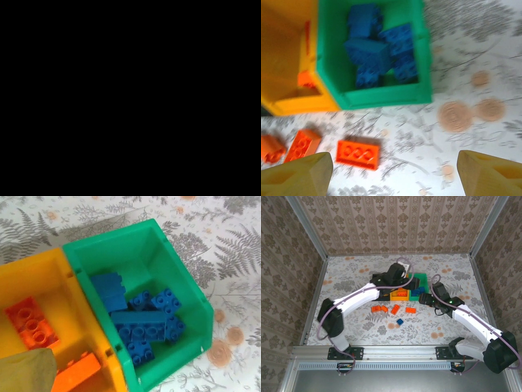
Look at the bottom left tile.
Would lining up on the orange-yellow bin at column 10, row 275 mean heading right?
No

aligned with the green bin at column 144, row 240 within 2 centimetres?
No

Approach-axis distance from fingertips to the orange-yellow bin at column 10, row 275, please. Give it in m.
0.125 metres

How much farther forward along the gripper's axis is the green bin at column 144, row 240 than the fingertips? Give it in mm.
228 millimetres

